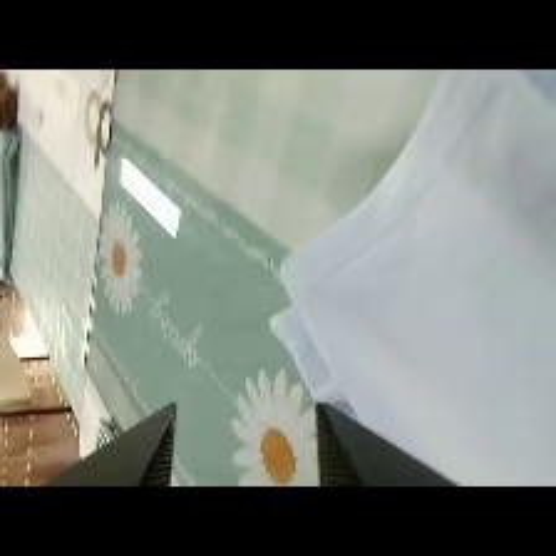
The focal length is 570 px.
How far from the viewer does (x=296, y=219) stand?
0.36 m

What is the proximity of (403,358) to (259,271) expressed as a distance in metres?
0.14

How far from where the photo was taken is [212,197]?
1.476ft

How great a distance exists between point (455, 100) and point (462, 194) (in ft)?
0.13

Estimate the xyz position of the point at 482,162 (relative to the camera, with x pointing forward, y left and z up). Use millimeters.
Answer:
(239, -101, 61)

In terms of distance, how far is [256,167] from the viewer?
1.280ft

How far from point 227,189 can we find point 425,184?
0.632ft

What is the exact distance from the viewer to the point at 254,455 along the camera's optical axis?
1.411 feet

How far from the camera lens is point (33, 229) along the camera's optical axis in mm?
1015

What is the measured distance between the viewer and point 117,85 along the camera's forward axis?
60.4 centimetres

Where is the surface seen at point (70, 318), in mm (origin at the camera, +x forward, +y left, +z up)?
(852, 256, -15)

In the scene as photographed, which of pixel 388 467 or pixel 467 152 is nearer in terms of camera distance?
pixel 388 467

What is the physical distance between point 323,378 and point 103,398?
0.47m

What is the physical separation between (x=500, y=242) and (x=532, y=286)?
2.3 cm

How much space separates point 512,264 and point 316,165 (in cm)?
13.9

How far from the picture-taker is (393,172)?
28.1cm

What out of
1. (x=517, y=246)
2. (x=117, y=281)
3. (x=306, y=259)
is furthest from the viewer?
(x=117, y=281)

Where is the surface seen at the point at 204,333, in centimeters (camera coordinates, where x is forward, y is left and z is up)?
(48.1, 3.1, -2.1)

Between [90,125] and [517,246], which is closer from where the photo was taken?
[517,246]

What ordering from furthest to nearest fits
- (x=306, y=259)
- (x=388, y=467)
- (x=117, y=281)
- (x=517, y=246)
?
(x=117, y=281)
(x=306, y=259)
(x=517, y=246)
(x=388, y=467)

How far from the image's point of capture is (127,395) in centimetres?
65.7

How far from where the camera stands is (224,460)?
47.1 cm

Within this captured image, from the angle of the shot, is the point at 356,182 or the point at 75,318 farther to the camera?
the point at 75,318
